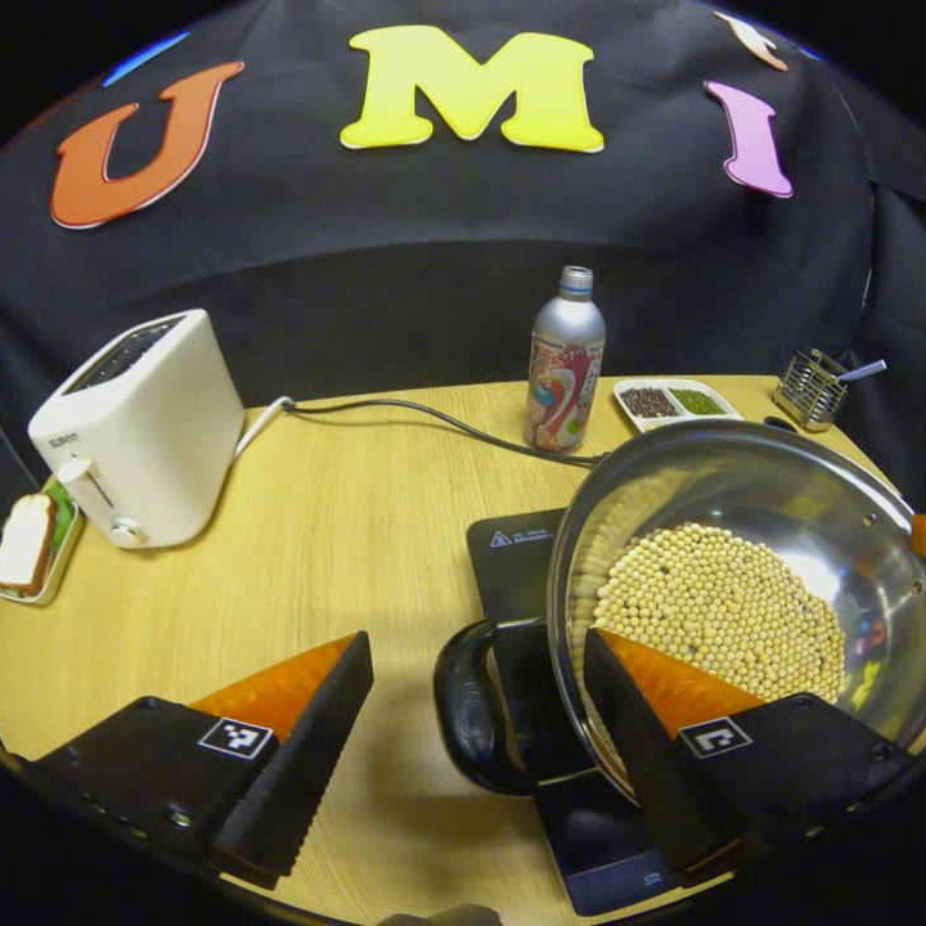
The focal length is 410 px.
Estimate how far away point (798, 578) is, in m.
0.205
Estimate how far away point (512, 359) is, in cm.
57.6
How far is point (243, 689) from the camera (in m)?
0.087
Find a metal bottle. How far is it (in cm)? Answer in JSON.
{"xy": [567, 338], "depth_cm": 29.1}
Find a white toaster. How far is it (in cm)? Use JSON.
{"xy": [133, 432], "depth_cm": 19.9}
